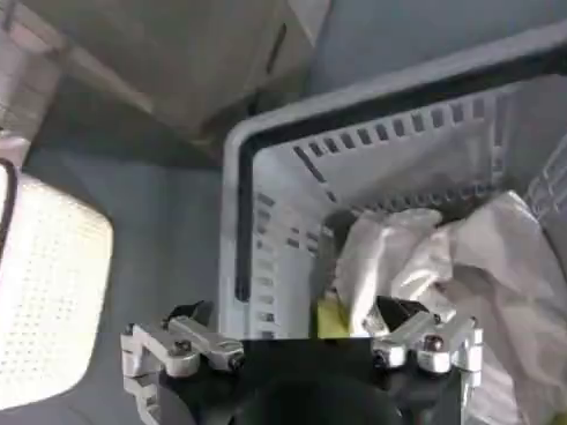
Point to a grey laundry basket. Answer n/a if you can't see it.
258,231
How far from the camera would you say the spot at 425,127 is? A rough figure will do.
24 cm.
